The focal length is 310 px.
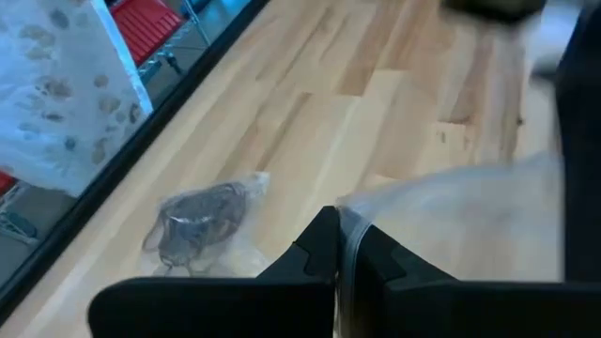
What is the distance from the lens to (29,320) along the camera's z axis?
12.54 inches

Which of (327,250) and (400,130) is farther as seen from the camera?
(400,130)

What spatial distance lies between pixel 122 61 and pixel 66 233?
0.99 meters

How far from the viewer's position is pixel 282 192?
33.1cm

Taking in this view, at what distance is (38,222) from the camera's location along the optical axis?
120.3 cm

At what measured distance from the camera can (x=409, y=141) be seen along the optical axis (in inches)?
12.85

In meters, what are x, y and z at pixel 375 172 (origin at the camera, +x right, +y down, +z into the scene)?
(0.074, 0.001, 0.316)

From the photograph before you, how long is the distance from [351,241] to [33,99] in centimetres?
140.0

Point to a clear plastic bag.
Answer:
[451,221]

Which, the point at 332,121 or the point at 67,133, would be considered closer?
the point at 332,121

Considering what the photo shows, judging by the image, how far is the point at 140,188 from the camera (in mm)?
396

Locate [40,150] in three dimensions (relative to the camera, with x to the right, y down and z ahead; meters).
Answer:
(-0.931, -0.075, 1.066)

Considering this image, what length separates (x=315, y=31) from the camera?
506 mm

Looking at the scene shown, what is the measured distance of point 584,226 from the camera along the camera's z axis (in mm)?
90

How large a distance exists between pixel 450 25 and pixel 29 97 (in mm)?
1323

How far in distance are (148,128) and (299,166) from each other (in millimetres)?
255

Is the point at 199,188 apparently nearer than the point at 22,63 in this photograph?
Yes

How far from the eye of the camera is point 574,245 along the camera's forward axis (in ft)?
0.30
